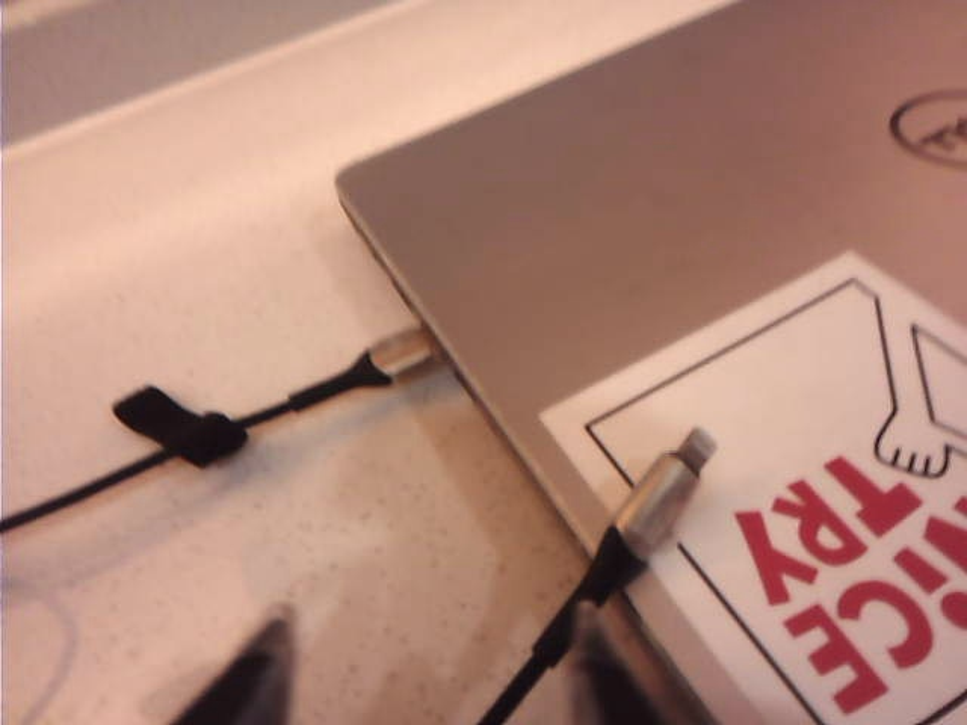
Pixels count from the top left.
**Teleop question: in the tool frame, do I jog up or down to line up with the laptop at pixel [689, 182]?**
up

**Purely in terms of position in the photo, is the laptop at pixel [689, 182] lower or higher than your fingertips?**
higher

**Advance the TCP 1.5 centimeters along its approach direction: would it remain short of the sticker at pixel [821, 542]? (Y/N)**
Y

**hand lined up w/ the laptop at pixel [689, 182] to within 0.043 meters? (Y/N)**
N

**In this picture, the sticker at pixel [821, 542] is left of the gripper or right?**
right

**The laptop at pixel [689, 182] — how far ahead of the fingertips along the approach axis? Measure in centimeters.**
approximately 13.9 centimeters

